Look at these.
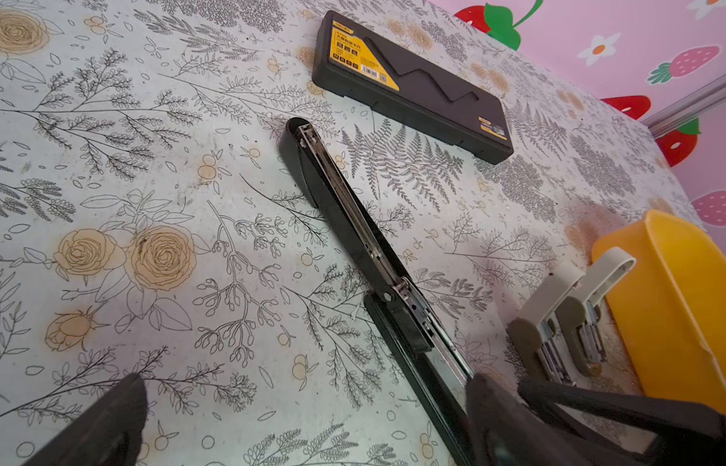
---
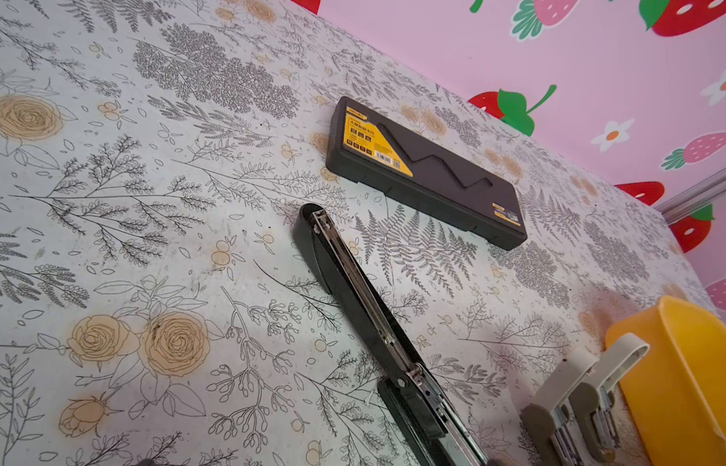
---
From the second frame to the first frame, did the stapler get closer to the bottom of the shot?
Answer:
no
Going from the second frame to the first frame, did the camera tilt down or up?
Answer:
down
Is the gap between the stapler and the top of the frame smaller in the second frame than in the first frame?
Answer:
no
